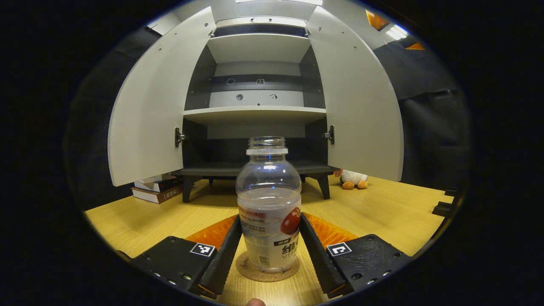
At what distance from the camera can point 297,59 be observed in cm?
54.8

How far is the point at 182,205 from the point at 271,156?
40.2 cm

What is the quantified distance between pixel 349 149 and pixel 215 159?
1.704 ft

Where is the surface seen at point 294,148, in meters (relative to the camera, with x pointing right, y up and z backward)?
(0.105, 0.034, -0.600)

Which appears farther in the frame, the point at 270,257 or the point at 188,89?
the point at 188,89

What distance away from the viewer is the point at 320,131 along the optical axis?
43.4 cm

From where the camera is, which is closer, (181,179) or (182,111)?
(182,111)

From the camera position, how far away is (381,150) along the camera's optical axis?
0.19 m

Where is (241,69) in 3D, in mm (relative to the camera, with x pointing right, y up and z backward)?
(-157, 506, -567)

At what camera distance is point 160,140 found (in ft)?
0.77

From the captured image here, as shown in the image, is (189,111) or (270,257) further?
(189,111)

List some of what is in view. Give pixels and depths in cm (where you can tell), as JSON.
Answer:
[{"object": "round cork coaster", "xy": [267, 274]}, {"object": "dark block", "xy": [444, 208]}, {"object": "clear bottle", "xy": [268, 212]}, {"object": "toy", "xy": [352, 178], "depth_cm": 46.1}, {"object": "grey cabinet", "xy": [257, 114], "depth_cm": 39.6}]

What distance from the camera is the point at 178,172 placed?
31.9 cm

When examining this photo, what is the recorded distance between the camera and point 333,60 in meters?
0.27

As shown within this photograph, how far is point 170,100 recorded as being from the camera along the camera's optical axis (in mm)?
248

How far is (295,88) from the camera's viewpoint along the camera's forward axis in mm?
610

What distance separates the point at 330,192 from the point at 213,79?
0.80 m
